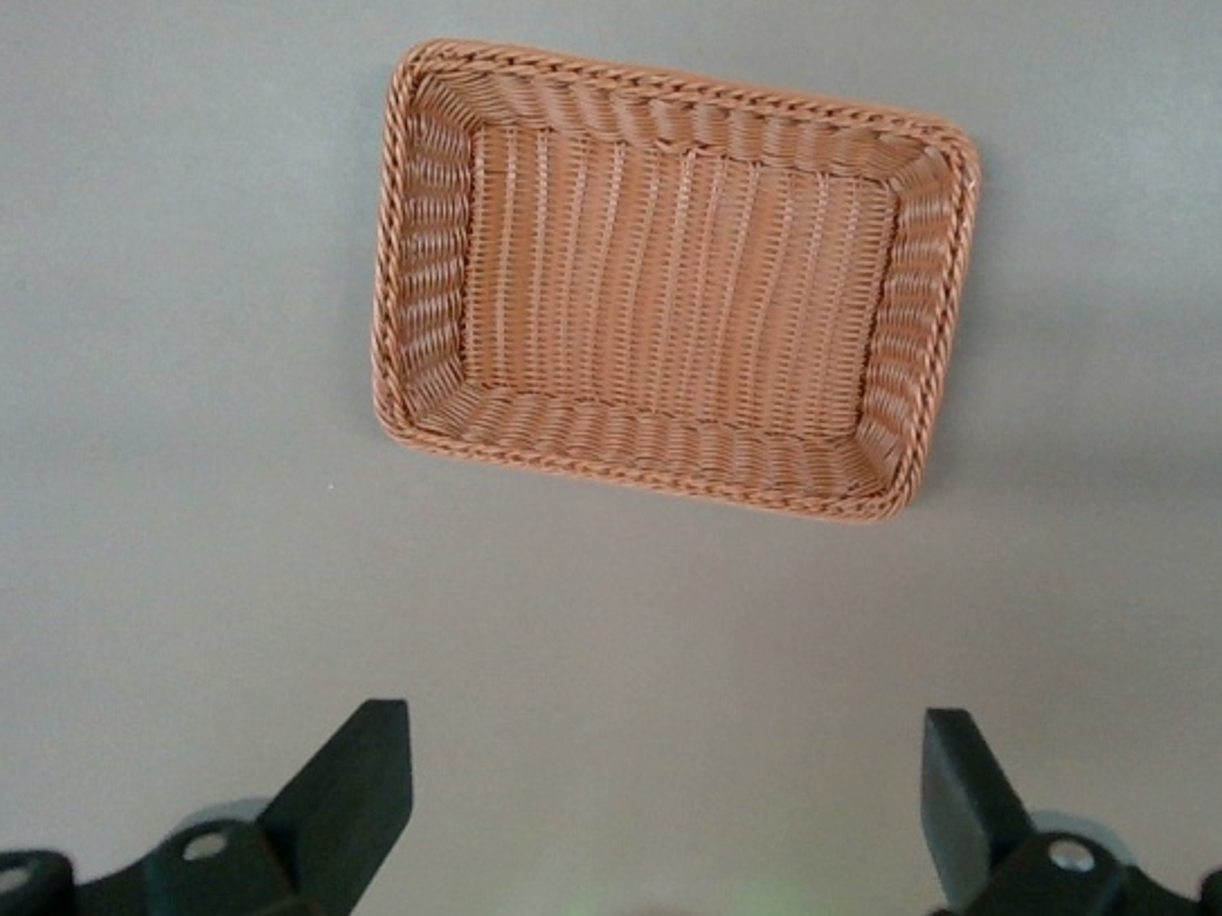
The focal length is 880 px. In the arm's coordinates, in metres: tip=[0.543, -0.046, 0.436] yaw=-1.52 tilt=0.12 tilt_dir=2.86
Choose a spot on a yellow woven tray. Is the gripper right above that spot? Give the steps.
Yellow woven tray: pixel (658, 280)
Spot straight below the gripper: (731, 390)
Error right in the picture ≈ -0.046 m
Error up in the picture ≈ 0.074 m
Picture right, in the arm's axes = (cos(yaw), sin(yaw)) = (cos(-1.52), sin(-1.52)) = (0.051, -0.999)
Picture up, in the arm's axes = (-sin(yaw), cos(yaw)) = (0.999, 0.051)
Move = error right × picture right + error up × picture up = -0.046 × (0.051, -0.999) + 0.074 × (0.999, 0.051) = (0.072, 0.050) m
Target = tip + move = (0.543, -0.046) + (0.072, 0.050) = (0.615, 0.004) m
Length of the move = √(0.072² + 0.050²) = 0.088 m
Lined up (within 0.02 m)? 0.088 ≥ 0.02, so no
